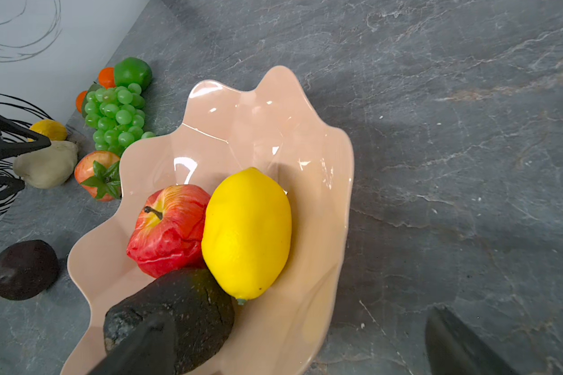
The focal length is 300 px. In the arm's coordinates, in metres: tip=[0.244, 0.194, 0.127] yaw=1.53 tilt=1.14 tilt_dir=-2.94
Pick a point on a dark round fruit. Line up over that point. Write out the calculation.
Dark round fruit: pixel (26, 266)
Where the gripper would land: (386, 350)
Error right in the image ≈ -0.382 m
Error up in the image ≈ 0.085 m
Image right, in the arm's axes = (cos(yaw), sin(yaw)) = (cos(1.53), sin(1.53)) = (0.041, 0.999)
Image up, in the arm's axes = (-sin(yaw), cos(yaw)) = (-0.999, 0.041)
Move = error right × image right + error up × image up = -0.382 × (0.041, 0.999) + 0.085 × (-0.999, 0.041) = (-0.101, -0.378) m
New position = tip + move = (0.244, 0.194) + (-0.101, -0.378) = (0.143, -0.184) m
Length of the move = √((-0.101)² + (-0.378)²) = 0.391 m
Lined up already (within 0.02 m)? 0.391 ≥ 0.02, so no
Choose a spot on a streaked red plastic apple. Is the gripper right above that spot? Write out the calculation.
Streaked red plastic apple: pixel (163, 248)
Where the gripper would land: (386, 350)
Error right in the image ≈ -0.126 m
Error up in the image ≈ 0.057 m
Image right, in the arm's axes = (cos(yaw), sin(yaw)) = (cos(1.53), sin(1.53)) = (0.041, 0.999)
Image up, in the arm's axes = (-sin(yaw), cos(yaw)) = (-0.999, 0.041)
Move = error right × image right + error up × image up = -0.126 × (0.041, 0.999) + 0.057 × (-0.999, 0.041) = (-0.062, -0.124) m
New position = tip + move = (0.244, 0.194) + (-0.062, -0.124) = (0.182, 0.070) m
Length of the move = √((-0.062)² + (-0.124)²) = 0.139 m
Lined up (within 0.02 m)? 0.139 ≥ 0.02, so no
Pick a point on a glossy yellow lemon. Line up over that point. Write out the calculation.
Glossy yellow lemon: pixel (247, 225)
Where the gripper would land: (386, 350)
Error right in the image ≈ -0.062 m
Error up in the image ≈ 0.062 m
Image right, in the arm's axes = (cos(yaw), sin(yaw)) = (cos(1.53), sin(1.53)) = (0.041, 0.999)
Image up, in the arm's axes = (-sin(yaw), cos(yaw)) = (-0.999, 0.041)
Move = error right × image right + error up × image up = -0.062 × (0.041, 0.999) + 0.062 × (-0.999, 0.041) = (-0.064, -0.059) m
New position = tip + move = (0.244, 0.194) + (-0.064, -0.059) = (0.180, 0.135) m
Length of the move = √((-0.064)² + (-0.059)²) = 0.087 m
Lined up already (within 0.02 m)? 0.087 ≥ 0.02, so no
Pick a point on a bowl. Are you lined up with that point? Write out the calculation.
Bowl: pixel (262, 128)
Where the gripper would land: (386, 350)
Error right in the image ≈ -0.075 m
Error up in the image ≈ 0.160 m
Image right, in the arm's axes = (cos(yaw), sin(yaw)) = (cos(1.53), sin(1.53)) = (0.041, 0.999)
Image up, in the arm's axes = (-sin(yaw), cos(yaw)) = (-0.999, 0.041)
Move = error right × image right + error up × image up = -0.075 × (0.041, 0.999) + 0.160 × (-0.999, 0.041) = (-0.163, -0.068) m
New position = tip + move = (0.244, 0.194) + (-0.163, -0.068) = (0.081, 0.126) m
Length of the move = √((-0.163)² + (-0.068)²) = 0.177 m
Lined up (within 0.02 m)? 0.177 ≥ 0.02, so no
